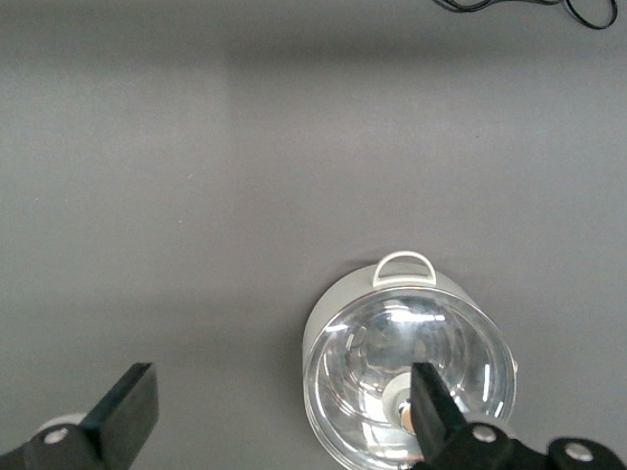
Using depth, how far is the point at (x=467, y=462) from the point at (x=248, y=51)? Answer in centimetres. 56.9cm
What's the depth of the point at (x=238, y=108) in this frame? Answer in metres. 0.579m
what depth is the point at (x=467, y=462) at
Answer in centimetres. 9.6cm
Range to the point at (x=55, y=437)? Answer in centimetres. 10.7cm
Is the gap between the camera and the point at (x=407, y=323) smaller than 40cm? nope
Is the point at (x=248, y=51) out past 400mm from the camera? yep
